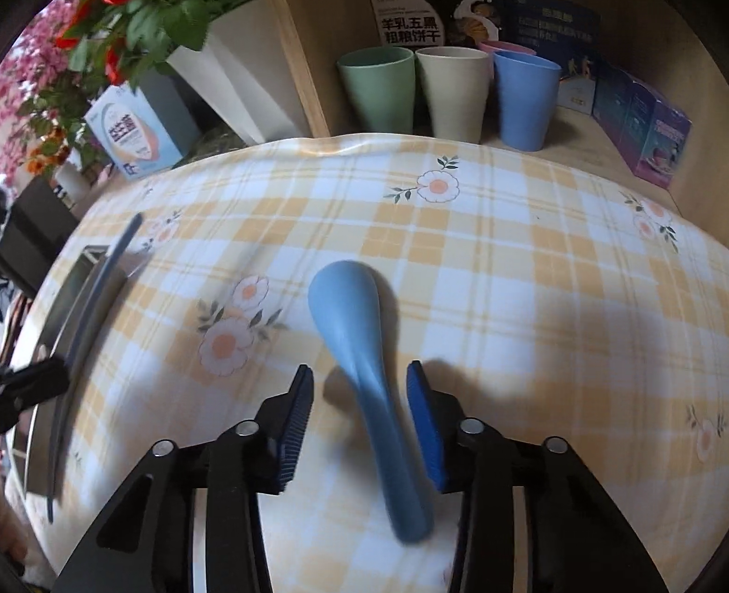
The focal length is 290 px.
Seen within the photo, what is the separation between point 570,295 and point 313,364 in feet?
0.478

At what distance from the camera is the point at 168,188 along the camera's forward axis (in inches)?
12.14

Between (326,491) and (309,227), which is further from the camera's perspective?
(309,227)

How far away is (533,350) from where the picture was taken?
122mm

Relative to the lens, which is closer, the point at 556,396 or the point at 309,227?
the point at 556,396

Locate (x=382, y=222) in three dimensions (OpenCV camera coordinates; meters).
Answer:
(0.012, -0.048, 0.184)

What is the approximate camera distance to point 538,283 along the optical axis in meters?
0.141

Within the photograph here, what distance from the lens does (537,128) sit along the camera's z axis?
0.731 ft

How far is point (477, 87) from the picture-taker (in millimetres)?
201

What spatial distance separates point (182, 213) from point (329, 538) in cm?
30.9

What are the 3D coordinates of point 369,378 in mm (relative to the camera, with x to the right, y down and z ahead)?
(2, 35, 122)

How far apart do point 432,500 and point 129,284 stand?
0.297 metres

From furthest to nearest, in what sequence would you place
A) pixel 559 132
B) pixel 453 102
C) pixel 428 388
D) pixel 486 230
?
pixel 559 132
pixel 453 102
pixel 486 230
pixel 428 388

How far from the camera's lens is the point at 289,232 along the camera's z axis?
19.6cm

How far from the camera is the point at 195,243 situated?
21.6 centimetres

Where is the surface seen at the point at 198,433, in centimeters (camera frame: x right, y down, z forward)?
(-9.1, 7.5, 12.7)

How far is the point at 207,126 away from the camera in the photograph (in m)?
0.455

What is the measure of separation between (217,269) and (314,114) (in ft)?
0.512

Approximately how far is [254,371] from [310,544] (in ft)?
0.308

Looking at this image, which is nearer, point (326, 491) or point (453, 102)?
point (326, 491)

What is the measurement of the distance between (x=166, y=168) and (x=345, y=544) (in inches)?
24.87

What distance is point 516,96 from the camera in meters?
0.200

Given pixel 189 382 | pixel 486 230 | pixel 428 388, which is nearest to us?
pixel 428 388
